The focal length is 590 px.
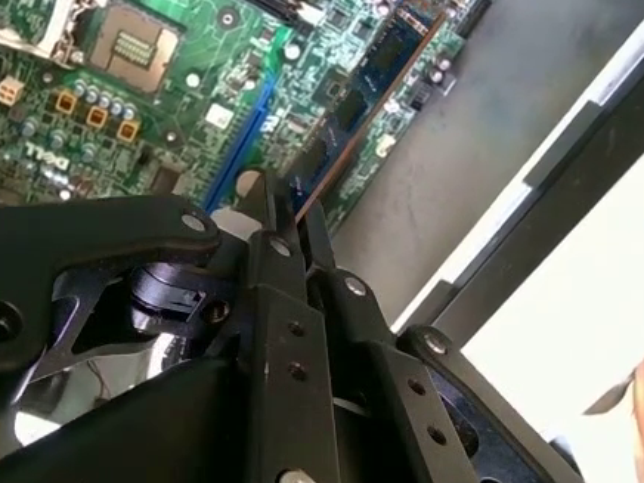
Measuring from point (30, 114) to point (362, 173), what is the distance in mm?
199

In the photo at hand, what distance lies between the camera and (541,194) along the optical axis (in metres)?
0.20

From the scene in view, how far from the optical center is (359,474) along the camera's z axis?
7.9 cm

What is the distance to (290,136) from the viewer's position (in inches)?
13.53

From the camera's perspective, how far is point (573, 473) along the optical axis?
9.8 centimetres

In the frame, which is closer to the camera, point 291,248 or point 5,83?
point 291,248

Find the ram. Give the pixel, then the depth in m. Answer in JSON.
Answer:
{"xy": [375, 76], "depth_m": 0.146}

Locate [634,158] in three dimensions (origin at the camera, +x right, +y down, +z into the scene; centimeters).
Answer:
(9.9, -2.6, 19.5)

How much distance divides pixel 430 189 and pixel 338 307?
19.8cm

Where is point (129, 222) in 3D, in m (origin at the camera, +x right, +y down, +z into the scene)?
(-0.034, -0.003, 0.099)

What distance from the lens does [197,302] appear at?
0.11 meters

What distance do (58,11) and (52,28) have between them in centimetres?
1.0

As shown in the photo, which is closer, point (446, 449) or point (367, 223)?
point (446, 449)

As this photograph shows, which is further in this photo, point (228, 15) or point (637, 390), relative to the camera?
point (637, 390)

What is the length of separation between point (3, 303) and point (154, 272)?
0.121ft

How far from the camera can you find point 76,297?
8.7cm

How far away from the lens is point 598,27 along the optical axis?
23.4cm

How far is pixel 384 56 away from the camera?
0.479ft
